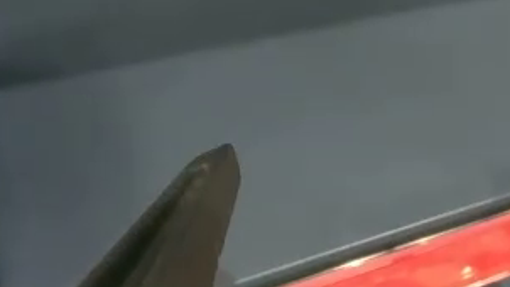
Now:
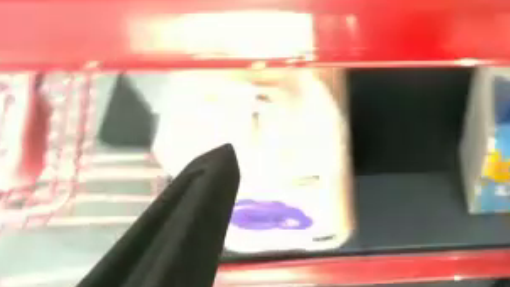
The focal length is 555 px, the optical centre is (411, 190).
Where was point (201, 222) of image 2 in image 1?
on the gripper
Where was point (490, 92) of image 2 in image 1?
hidden
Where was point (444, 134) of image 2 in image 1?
hidden
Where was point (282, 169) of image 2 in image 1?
out of view
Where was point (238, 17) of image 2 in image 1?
out of view
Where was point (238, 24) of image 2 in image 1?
out of view
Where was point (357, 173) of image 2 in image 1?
out of view
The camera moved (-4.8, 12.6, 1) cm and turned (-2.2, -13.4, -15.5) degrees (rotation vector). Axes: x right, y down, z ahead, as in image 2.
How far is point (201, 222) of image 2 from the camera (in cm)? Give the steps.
Match in image 1: it moves with the camera, so can't triangulate
Depth by eye ≈ 10.5 cm
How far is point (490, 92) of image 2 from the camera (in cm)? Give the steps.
Match in image 1: hidden, so can't triangulate
Depth by eye ≈ 51.4 cm
